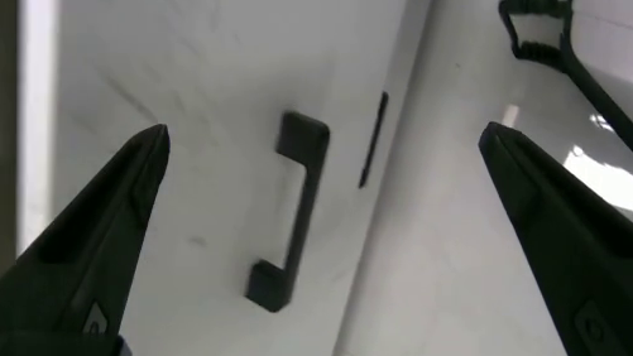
range to the surface at (397,304): 63.6 cm
the surface at (182,111) → the surface at (503,78) length: 45.0 cm
sensor-to-surface at (51,154) distance: 15.2 cm
the surface at (503,78) or the surface at (182,111) farther away: the surface at (503,78)
